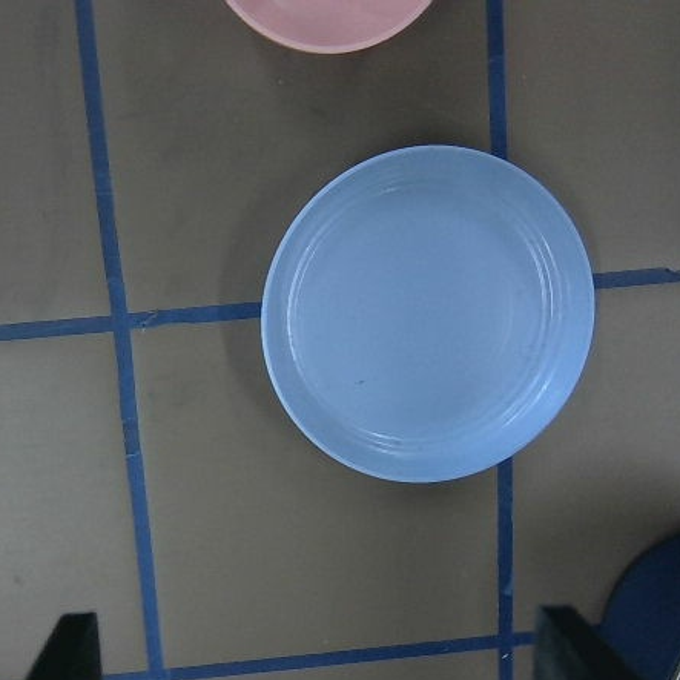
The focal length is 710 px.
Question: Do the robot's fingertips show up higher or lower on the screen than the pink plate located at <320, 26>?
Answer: lower

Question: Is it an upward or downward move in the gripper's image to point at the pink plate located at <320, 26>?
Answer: up

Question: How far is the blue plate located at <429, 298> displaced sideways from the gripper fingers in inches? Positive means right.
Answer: +3.7

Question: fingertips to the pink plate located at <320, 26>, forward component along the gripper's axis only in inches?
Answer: 10.2

